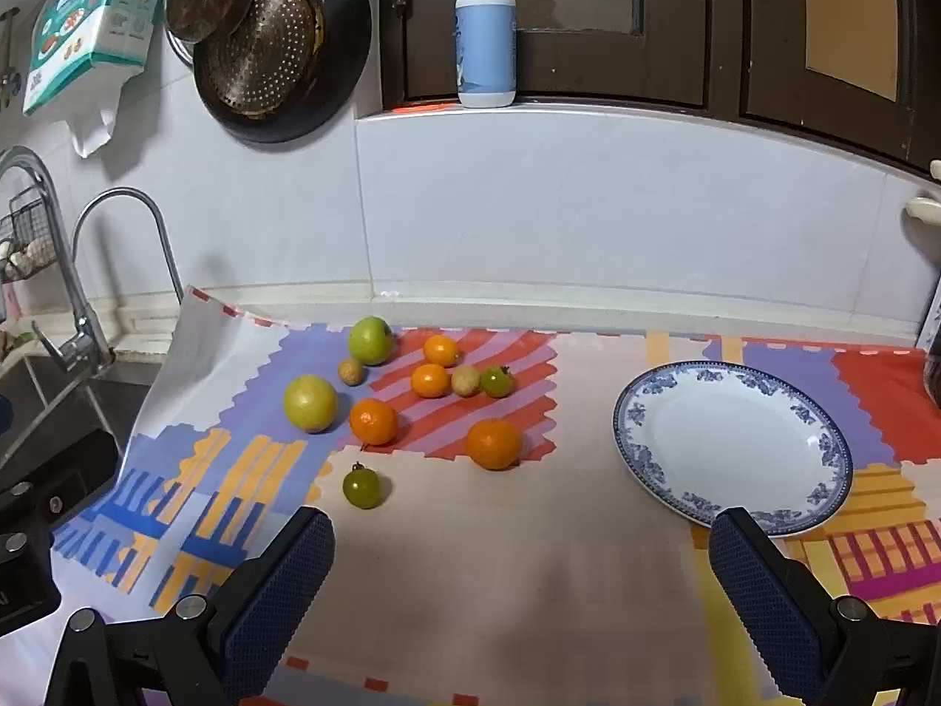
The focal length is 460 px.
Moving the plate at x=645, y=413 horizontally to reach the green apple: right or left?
Left.
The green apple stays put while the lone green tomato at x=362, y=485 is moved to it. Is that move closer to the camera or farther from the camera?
Farther.
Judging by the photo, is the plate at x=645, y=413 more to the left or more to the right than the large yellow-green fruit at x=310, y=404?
Right.
